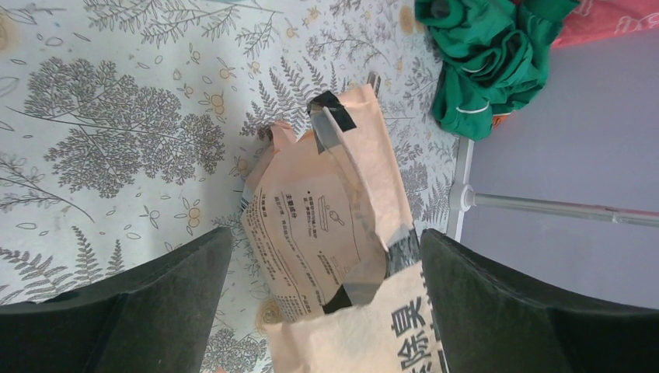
Depth of the surface at (x=624, y=56) from the viewer? -> 562 mm
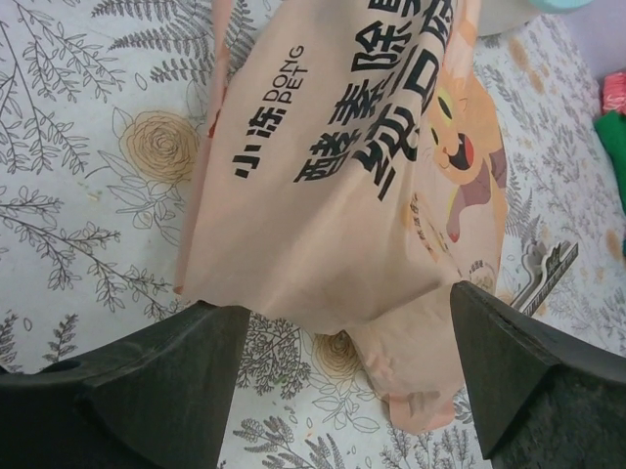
Depth of the surface at (x=452, y=204) from the viewer? -> 204 mm
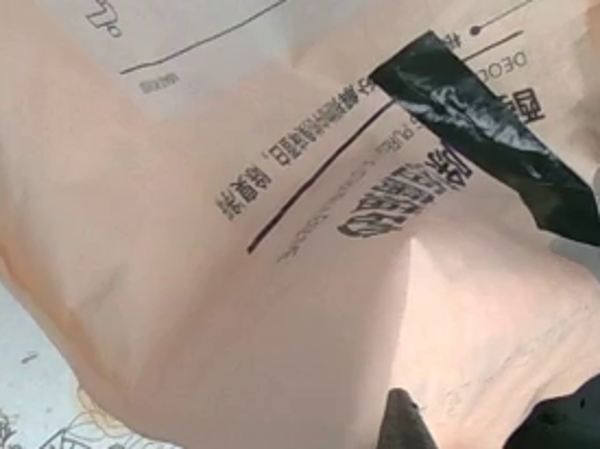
Depth of the surface at (x=511, y=341) from the viewer? -> 165 mm
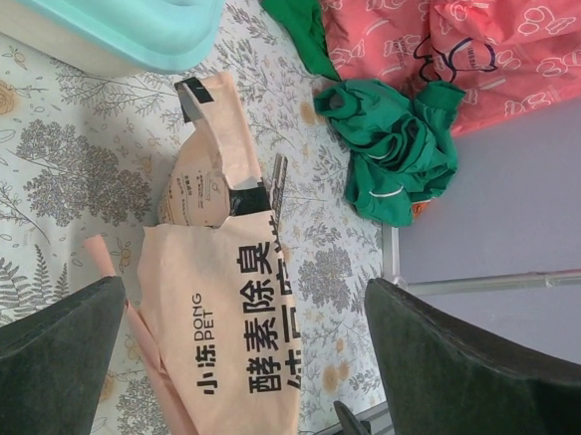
Depth of the surface at (x=405, y=382) from the viewer? -> 115 mm
